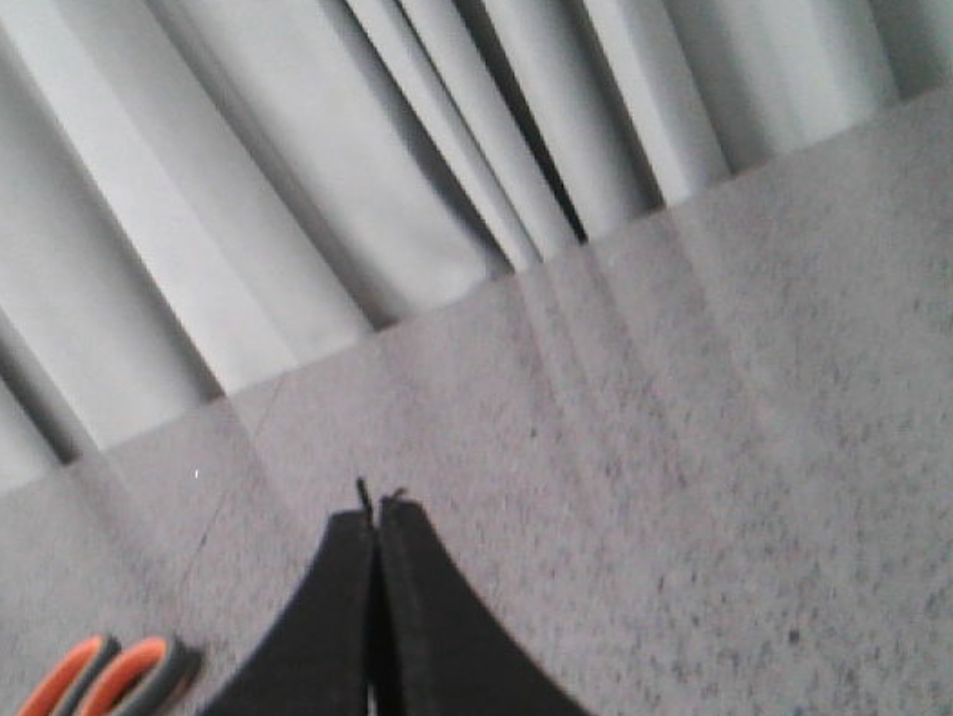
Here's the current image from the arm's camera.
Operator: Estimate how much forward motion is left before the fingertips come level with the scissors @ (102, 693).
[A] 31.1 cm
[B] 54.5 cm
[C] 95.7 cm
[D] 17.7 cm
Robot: D
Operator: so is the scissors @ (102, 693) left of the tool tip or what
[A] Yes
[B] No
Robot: A
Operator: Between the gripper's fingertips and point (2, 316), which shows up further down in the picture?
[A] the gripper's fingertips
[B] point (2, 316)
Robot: A
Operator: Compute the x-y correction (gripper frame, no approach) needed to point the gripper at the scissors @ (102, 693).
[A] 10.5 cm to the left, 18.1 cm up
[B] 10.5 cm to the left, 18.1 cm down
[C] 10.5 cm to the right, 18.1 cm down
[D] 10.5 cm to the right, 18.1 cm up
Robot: B
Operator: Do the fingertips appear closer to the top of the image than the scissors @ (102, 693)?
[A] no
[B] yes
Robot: B
